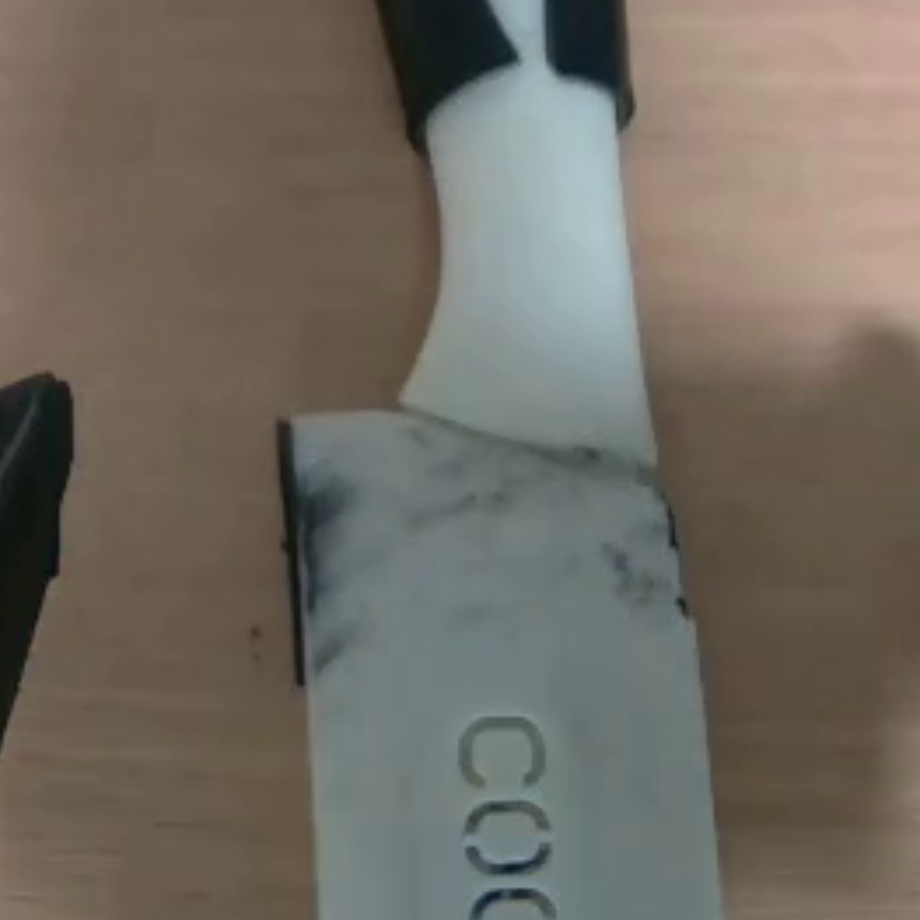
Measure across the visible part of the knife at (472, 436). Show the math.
True span: about 4.8 cm
Opposite edges: (283, 452), (649, 422)
Span in pixels = sqrt((649 - 283)^2 + (452 - 422)^2) = 367 px
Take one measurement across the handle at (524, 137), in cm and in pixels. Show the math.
True span: about 2.7 cm
Opposite edges: (423, 146), (619, 129)
Span in pixels = sqrt((619 - 423)^2 + (146 - 129)^2) = 197 px
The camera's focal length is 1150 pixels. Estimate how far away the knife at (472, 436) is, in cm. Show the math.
Distance = focal length * true span / span in pixels = 1150 * 4.8 / 367 = 15.0 cm
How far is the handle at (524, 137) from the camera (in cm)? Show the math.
Distance = focal length * true span / span in pixels = 1150 * 2.7 / 197 = 15.8 cm
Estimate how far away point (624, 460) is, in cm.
14.8
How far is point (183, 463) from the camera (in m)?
0.160
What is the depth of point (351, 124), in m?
0.174
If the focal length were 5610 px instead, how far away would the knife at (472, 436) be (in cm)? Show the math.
Distance = focal length * true span / span in pixels = 5610 * 4.8 / 367 = 73.4 cm
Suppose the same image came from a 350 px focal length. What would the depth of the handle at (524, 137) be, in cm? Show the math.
Distance = focal length * true span / span in pixels = 350 * 2.7 / 197 = 4.8 cm
